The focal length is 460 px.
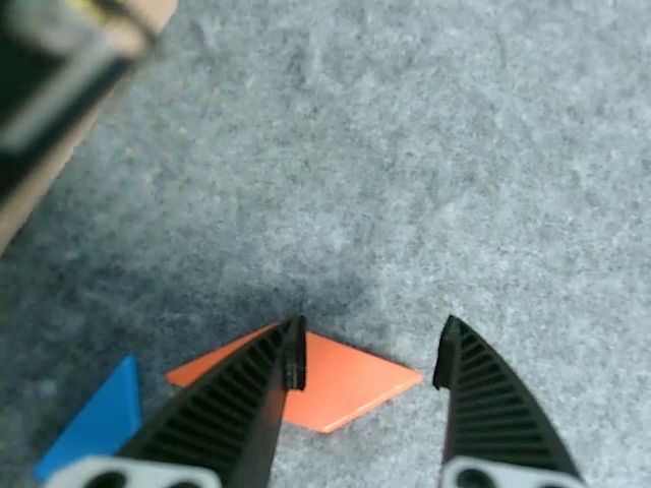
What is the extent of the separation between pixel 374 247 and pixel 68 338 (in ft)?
0.309

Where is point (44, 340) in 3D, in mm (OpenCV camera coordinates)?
(-80, 26, 125)

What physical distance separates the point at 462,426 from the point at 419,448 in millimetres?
62

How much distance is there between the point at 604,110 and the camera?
0.622 feet

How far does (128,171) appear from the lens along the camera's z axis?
0.455 ft

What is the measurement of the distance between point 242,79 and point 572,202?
130 mm

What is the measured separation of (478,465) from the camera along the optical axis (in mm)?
75

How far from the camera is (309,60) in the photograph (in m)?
0.161

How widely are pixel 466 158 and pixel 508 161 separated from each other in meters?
0.017

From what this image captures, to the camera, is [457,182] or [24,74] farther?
[457,182]

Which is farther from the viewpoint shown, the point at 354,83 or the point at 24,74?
the point at 354,83

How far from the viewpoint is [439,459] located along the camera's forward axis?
14.7 cm

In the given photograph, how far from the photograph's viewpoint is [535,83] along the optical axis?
7.21 inches

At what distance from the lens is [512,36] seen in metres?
0.184

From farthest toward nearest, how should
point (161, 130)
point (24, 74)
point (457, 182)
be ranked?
1. point (457, 182)
2. point (161, 130)
3. point (24, 74)

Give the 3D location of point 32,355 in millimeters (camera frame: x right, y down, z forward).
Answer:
(-82, 30, 124)

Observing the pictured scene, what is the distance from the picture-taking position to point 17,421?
0.395 feet
